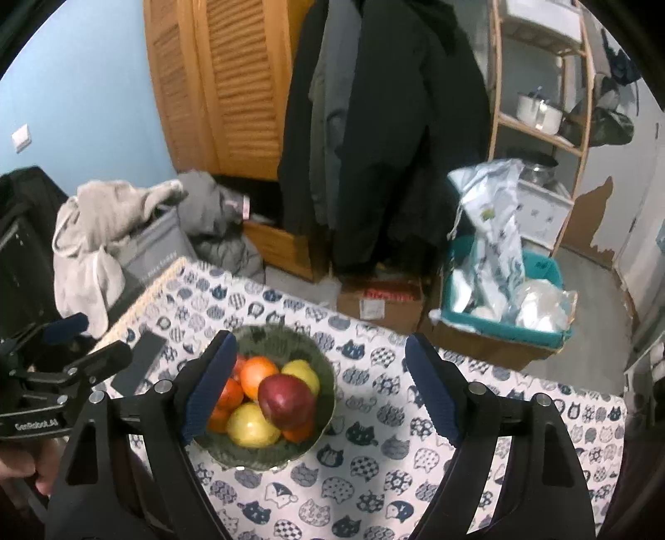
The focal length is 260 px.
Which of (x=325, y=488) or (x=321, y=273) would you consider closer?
(x=325, y=488)

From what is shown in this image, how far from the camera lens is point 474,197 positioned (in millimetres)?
414

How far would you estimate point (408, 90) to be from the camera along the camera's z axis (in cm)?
39.6

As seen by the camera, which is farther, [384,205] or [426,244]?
[426,244]

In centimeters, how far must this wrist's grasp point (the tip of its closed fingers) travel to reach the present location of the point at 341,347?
30.6

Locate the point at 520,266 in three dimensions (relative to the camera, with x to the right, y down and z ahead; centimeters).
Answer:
(51.1, -0.5, 51.6)

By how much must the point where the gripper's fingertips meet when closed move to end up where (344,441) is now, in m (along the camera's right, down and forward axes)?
(0.030, 0.200, 0.164)

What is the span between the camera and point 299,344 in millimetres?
431

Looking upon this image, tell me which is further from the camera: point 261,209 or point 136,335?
point 261,209

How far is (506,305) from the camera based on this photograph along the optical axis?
1.560ft

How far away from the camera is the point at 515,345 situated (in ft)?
1.44

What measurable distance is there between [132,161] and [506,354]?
1496 mm

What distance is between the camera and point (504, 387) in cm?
30.9

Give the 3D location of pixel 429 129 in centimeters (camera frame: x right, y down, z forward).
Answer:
(22.4, -28.9, 44.3)

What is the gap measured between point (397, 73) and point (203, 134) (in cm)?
72.4

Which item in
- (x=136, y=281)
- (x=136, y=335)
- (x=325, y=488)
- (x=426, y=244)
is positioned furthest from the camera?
(x=426, y=244)

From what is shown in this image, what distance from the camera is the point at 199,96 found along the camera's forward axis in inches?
26.57

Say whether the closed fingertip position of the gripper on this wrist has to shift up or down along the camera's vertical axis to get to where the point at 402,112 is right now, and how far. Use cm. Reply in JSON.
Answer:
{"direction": "up", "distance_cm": 34.3}

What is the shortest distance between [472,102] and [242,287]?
28.05 inches

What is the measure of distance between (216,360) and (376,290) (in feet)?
2.56

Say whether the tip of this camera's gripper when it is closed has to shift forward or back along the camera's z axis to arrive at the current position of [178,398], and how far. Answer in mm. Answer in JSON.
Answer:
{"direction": "back", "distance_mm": 63}

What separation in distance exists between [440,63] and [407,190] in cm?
32.5

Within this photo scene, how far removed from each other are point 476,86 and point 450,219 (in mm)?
426

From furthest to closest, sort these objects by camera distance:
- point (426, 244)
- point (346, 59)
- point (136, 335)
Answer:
point (426, 244) > point (136, 335) > point (346, 59)

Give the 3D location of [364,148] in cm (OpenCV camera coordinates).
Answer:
(8.5, -23.7, 46.0)

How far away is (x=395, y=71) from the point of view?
0.38 m

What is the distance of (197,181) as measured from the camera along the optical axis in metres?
0.80
